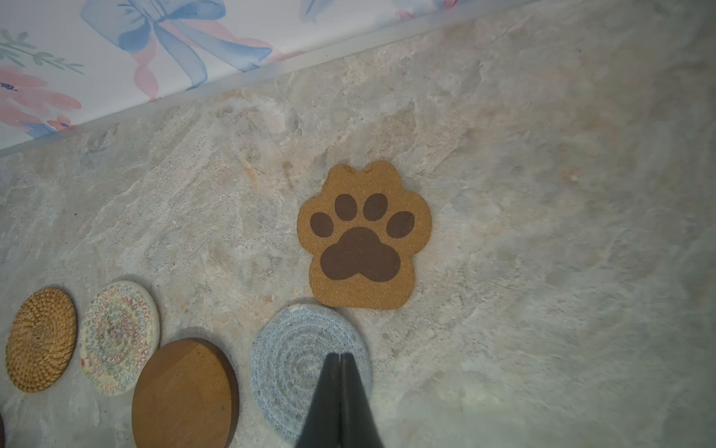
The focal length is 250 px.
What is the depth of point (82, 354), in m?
0.27
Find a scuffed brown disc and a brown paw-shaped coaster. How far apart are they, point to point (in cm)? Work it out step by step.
Scuffed brown disc: pixel (185, 402), depth ≈ 22.5 cm
Brown paw-shaped coaster: pixel (366, 223), depth ≈ 22.1 cm
Difference in the image plane ≈ 22.1 cm
Depth difference = 22.5 - 22.1 = 0.4 cm
Total distance = √(difference in the image plane² + depth difference²) = √(22.1² + 0.4²) = 22.1 cm
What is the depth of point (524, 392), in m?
0.17
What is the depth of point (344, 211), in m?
0.23
